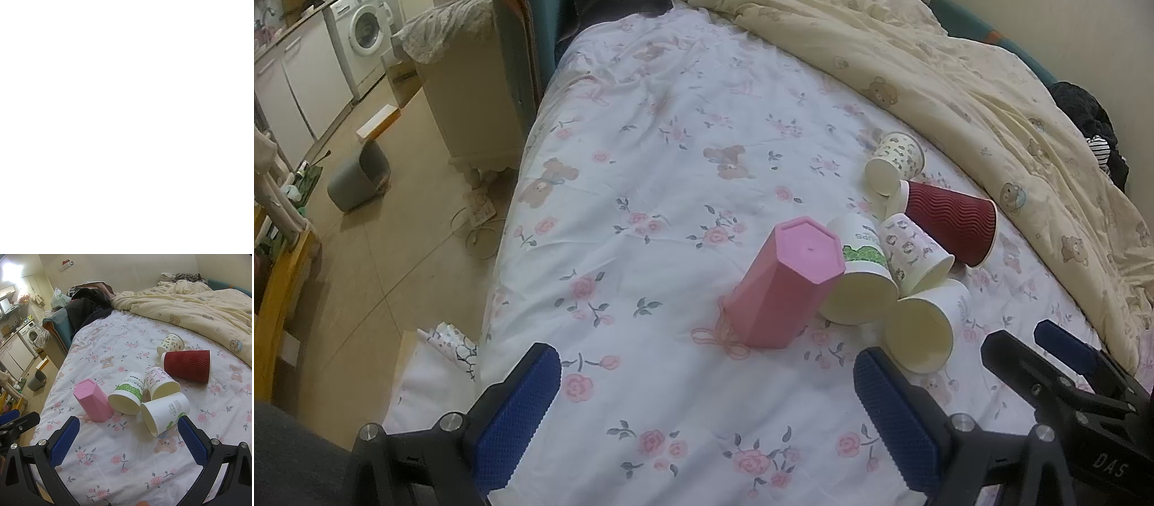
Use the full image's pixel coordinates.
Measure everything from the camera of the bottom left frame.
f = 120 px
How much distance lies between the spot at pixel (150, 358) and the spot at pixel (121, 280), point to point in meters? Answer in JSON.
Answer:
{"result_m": 1.445}
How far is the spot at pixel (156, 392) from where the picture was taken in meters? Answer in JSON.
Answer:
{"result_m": 0.226}
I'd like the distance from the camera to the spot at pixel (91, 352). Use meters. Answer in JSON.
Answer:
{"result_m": 0.478}
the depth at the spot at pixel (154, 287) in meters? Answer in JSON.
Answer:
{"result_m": 0.994}
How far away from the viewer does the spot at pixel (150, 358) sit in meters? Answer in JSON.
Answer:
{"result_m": 0.381}
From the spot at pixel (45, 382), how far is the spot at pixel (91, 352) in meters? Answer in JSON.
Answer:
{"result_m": 1.265}
